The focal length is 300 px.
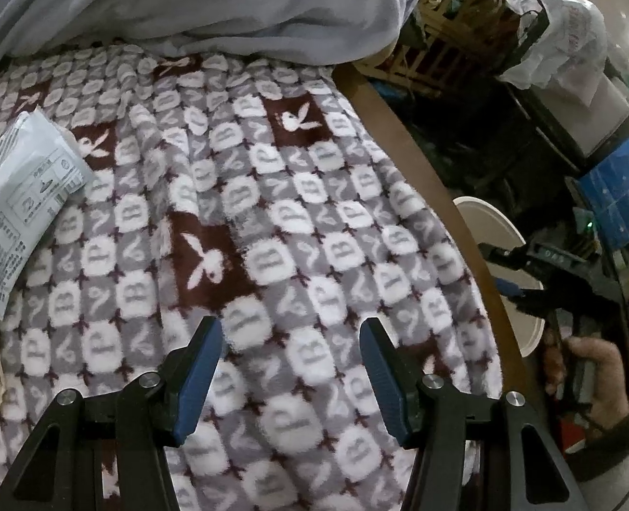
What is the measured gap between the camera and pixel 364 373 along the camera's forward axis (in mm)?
151

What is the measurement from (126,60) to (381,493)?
1.320 feet

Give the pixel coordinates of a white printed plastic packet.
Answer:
(5,208)

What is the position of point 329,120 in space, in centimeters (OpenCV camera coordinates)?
(1.4, -11.2, 23.0)

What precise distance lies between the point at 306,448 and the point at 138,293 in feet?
0.388

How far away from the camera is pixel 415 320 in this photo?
0.174 meters

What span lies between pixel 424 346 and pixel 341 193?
12.1cm

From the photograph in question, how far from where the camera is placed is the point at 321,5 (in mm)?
203

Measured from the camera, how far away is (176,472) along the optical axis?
101mm

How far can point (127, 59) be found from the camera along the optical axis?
0.209 meters

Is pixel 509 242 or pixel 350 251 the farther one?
pixel 509 242

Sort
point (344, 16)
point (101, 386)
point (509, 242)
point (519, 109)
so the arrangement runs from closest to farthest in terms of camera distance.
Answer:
point (101, 386)
point (344, 16)
point (509, 242)
point (519, 109)

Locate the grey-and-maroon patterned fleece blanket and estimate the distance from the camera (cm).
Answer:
[246,208], 18.1 cm

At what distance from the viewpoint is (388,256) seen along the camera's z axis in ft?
0.632

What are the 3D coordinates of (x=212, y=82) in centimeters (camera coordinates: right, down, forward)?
(-8.9, -15.7, 22.3)

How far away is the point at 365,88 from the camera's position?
0.316 m

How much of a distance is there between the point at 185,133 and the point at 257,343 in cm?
16.1

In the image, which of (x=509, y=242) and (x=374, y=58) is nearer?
(x=374, y=58)

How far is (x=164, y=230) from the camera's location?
0.151m
